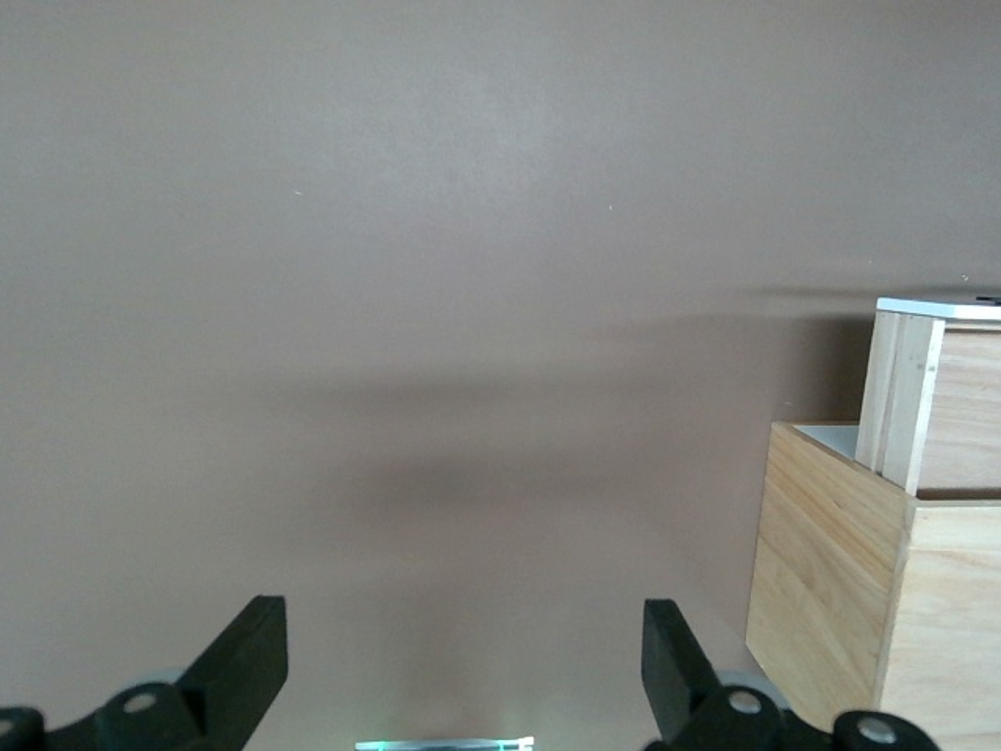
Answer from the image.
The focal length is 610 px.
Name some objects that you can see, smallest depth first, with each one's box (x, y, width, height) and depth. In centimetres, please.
light wooden box: [748, 424, 253, 327]; 45.4 cm
light wooden box: [856, 299, 145, 199]; 47.2 cm

